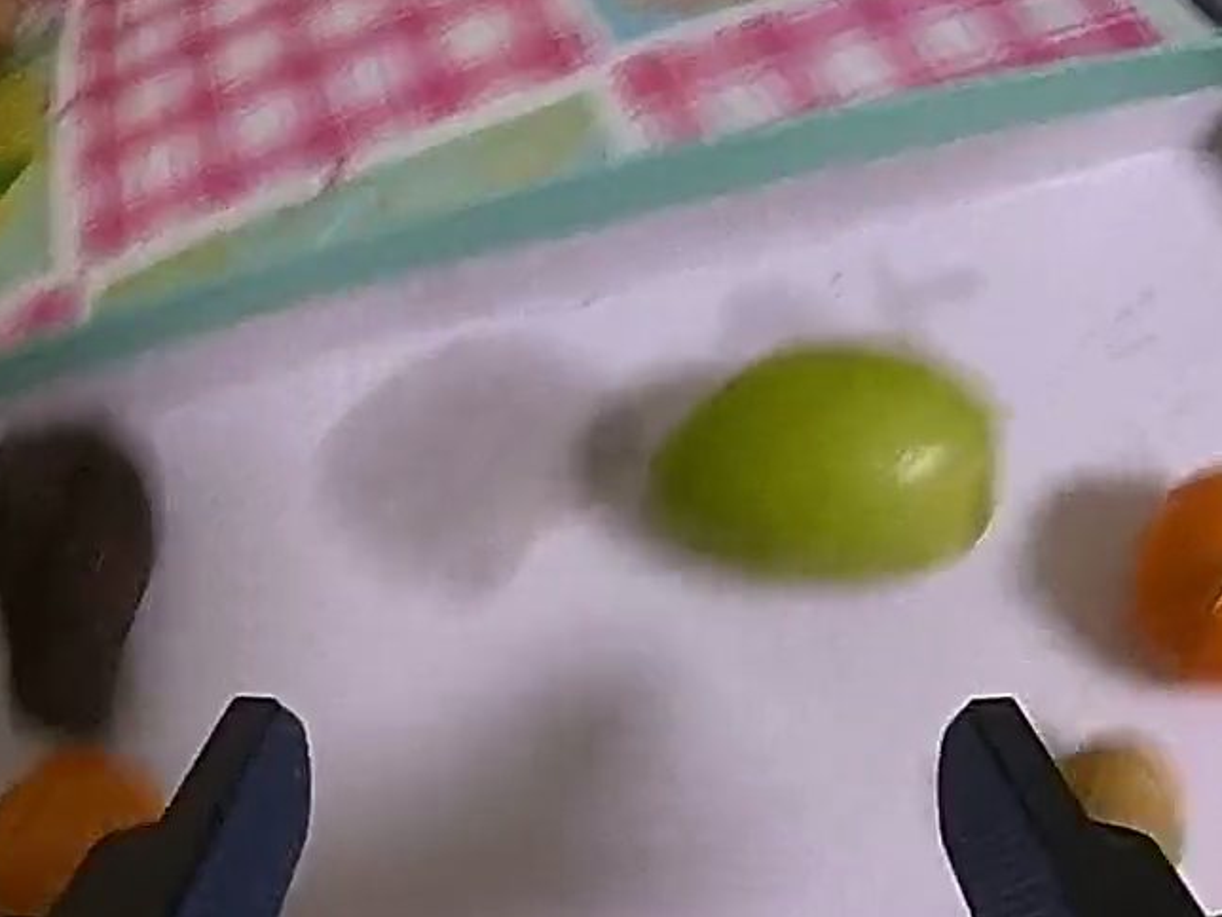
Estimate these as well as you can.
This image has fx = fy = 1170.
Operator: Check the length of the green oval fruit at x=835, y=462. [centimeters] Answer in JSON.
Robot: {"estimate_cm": 5}
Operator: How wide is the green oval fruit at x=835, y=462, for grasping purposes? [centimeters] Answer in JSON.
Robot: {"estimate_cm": 3}
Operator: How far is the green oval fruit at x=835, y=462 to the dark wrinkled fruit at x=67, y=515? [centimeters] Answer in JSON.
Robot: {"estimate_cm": 12}
